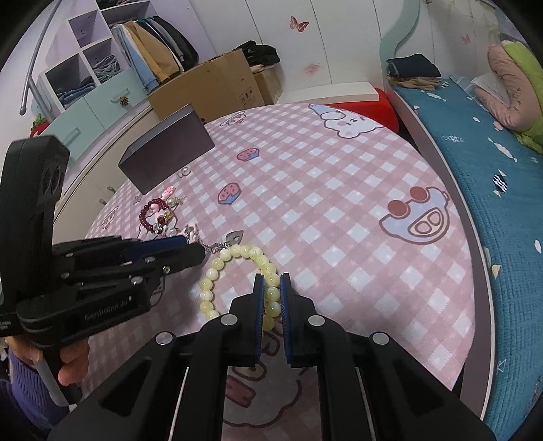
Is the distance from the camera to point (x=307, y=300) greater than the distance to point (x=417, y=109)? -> No
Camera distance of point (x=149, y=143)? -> Approximately 9.7 in
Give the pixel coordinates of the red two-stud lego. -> Not visible
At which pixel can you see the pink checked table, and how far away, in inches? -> (x=339, y=210), 6.1 in
